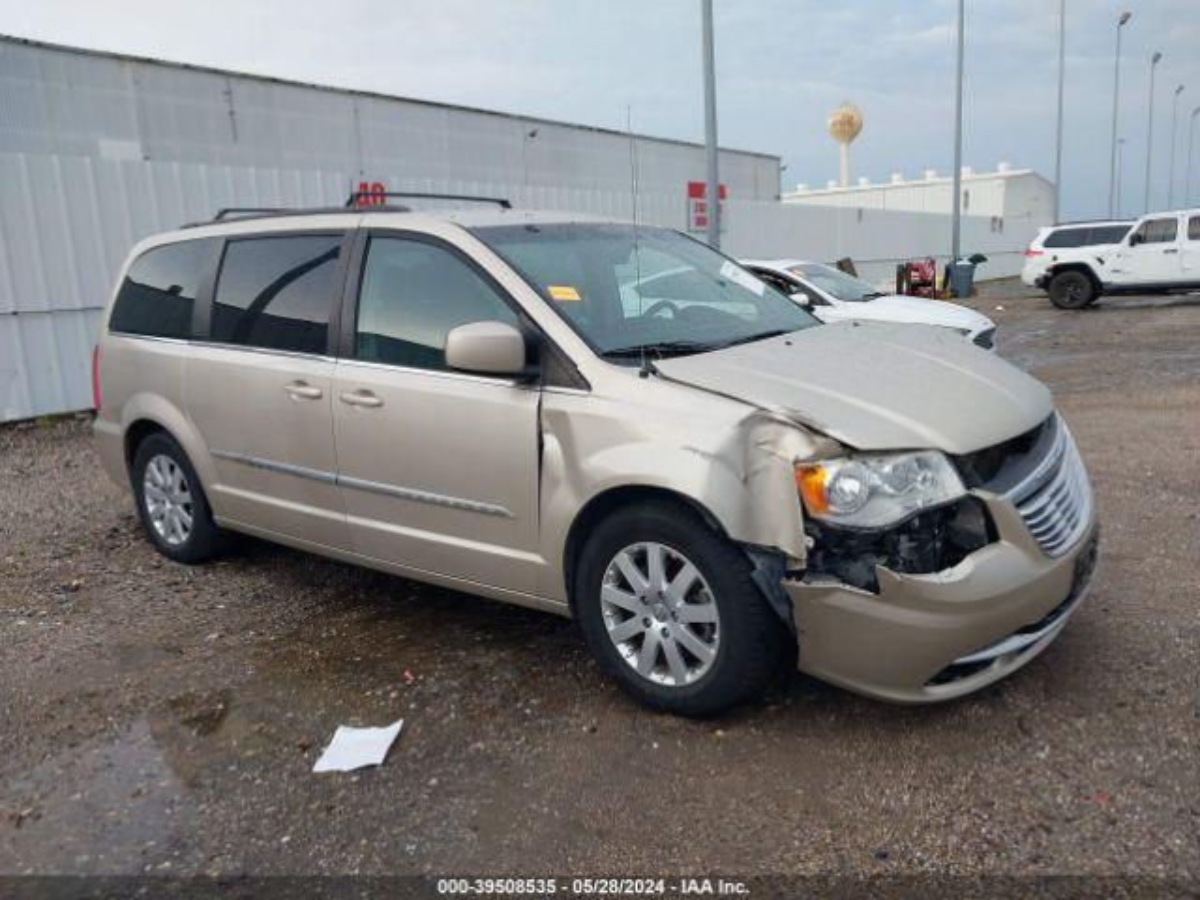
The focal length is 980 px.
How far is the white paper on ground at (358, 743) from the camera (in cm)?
323.4
